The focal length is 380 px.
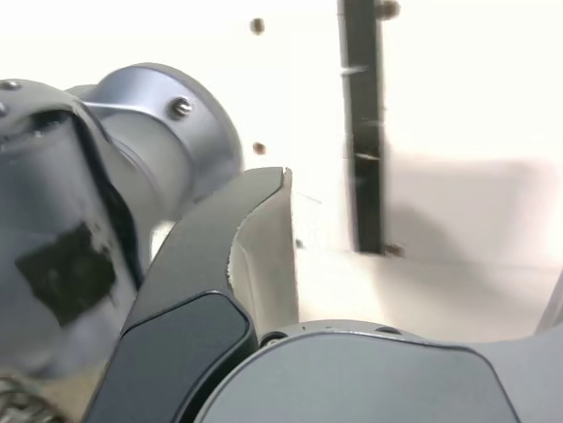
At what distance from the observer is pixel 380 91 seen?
188 mm

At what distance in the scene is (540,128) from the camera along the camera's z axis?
0.173 meters

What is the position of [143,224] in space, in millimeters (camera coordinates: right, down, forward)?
(-67, 6, 186)

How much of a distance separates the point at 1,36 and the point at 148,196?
0.532ft

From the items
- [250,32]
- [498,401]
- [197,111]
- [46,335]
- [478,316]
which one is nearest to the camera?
[498,401]

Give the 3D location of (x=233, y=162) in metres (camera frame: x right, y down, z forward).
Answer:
(-0.029, -0.030, 0.229)

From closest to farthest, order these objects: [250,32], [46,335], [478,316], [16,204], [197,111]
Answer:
[16,204], [46,335], [250,32], [197,111], [478,316]

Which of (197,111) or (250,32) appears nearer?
(250,32)

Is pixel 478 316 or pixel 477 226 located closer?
pixel 477 226

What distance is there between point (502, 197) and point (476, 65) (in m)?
0.072

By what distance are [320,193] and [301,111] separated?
5.2 cm

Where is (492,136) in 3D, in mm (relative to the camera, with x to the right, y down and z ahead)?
(104, -37, 182)

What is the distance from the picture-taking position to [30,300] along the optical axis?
15.3 centimetres

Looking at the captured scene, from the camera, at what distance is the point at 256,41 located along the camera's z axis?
19.3 centimetres

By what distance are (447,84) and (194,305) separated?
0.160 m

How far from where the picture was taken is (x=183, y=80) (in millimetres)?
211

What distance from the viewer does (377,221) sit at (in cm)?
22.9

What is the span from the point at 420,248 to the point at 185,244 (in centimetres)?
18.0

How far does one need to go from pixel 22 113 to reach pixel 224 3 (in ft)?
0.356

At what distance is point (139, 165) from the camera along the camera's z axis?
18.7cm

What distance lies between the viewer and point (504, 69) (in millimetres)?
165

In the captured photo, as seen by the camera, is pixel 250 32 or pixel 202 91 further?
pixel 202 91

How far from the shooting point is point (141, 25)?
208 millimetres
